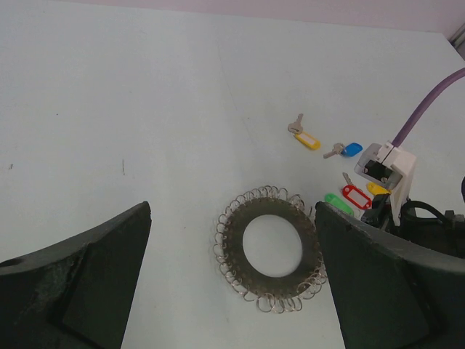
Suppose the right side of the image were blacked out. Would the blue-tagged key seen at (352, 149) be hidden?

yes

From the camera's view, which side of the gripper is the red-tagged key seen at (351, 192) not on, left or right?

left

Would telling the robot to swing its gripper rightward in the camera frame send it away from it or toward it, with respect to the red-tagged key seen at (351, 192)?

toward it

